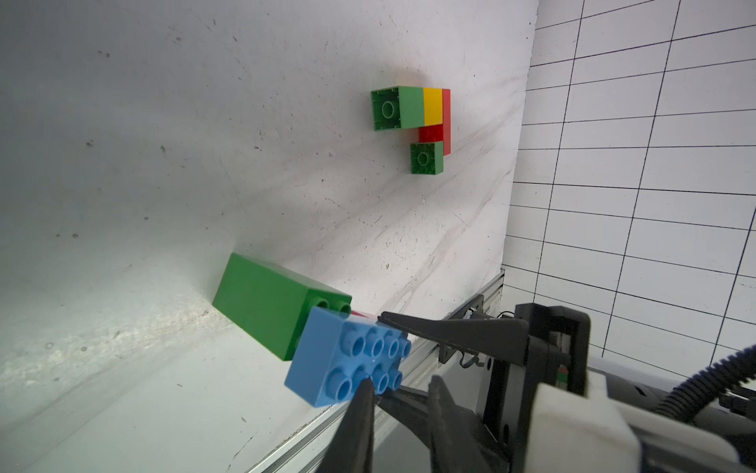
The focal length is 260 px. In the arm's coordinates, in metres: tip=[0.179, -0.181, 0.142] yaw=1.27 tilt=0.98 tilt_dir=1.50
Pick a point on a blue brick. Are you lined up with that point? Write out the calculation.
Blue brick: at (347, 350)
Spot straight below the gripper: (341, 359)
Error right in the picture ≈ 0.002 m
Error up in the picture ≈ 0.004 m
Picture right, in the arm's axes = (cos(yaw), sin(yaw)) = (cos(1.27), sin(1.27)) = (0.296, 0.955)
Picture up, in the arm's axes = (-sin(yaw), cos(yaw)) = (-0.955, 0.296)
Move = error right × picture right + error up × picture up = 0.002 × (0.296, 0.955) + 0.004 × (-0.955, 0.296) = (-0.003, 0.003) m
Goal = tip + move = (0.179, -0.181) + (-0.003, 0.003) = (0.176, -0.178) m
Length of the move = √((-0.003)² + 0.003²) = 0.004 m
Lined up (within 0.02 m)? 0.004 < 0.02, so yes
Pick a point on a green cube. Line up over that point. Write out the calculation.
Green cube: at (426, 153)
Spot straight below the gripper: (341, 359)
Error right in the picture ≈ 0.207 m
Error up in the picture ≈ 0.078 m
Picture right, in the arm's axes = (cos(yaw), sin(yaw)) = (cos(1.27), sin(1.27)) = (0.296, 0.955)
Picture up, in the arm's axes = (-sin(yaw), cos(yaw)) = (-0.955, 0.296)
Move = error right × picture right + error up × picture up = 0.207 × (0.296, 0.955) + 0.078 × (-0.955, 0.296) = (-0.013, 0.221) m
Goal = tip + move = (0.179, -0.181) + (-0.013, 0.221) = (0.166, 0.040) m
Length of the move = √((-0.013)² + 0.221²) = 0.221 m
Lined up to begin with (within 0.02 m)? 0.221 ≥ 0.02, so no
